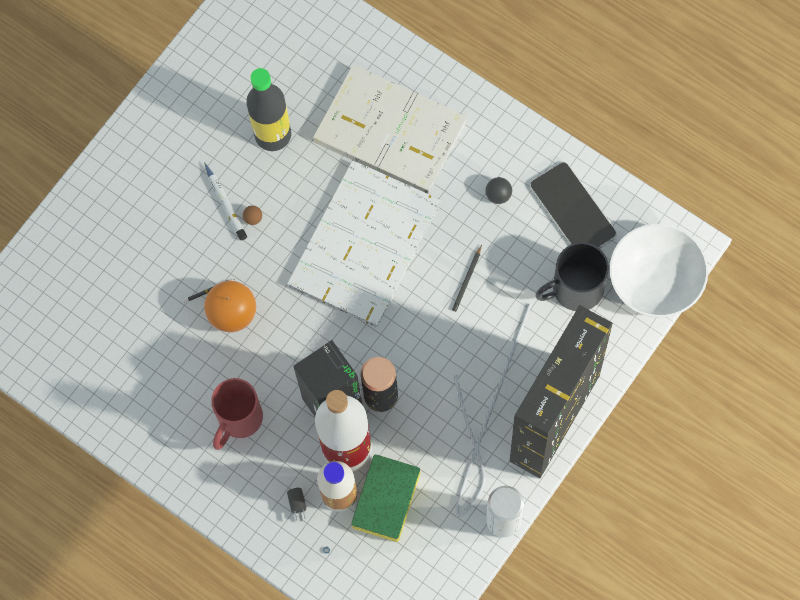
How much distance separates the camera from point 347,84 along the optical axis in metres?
3.42

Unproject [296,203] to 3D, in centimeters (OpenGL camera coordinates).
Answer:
(-16.5, 15.4, -338.5)

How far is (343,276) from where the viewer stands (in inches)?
131.09

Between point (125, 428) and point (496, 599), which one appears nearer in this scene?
point (125, 428)

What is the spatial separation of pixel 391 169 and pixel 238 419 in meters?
0.47

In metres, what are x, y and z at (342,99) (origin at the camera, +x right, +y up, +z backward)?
(-0.093, 0.323, -3.412)

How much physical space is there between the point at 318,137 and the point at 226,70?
201 millimetres

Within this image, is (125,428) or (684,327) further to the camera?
(684,327)

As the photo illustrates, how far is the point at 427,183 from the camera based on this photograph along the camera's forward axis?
3.37 metres

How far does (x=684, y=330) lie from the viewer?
4211 millimetres

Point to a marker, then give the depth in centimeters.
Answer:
[226,204], 337.3 centimeters

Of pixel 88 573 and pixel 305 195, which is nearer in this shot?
pixel 305 195

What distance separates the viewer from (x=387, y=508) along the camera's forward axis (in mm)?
3201

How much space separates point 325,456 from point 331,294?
271 mm

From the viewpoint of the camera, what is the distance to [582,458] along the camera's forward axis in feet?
13.58

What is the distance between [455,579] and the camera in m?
3.20

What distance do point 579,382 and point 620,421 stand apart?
3.854ft

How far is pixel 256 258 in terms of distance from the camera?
3.36m
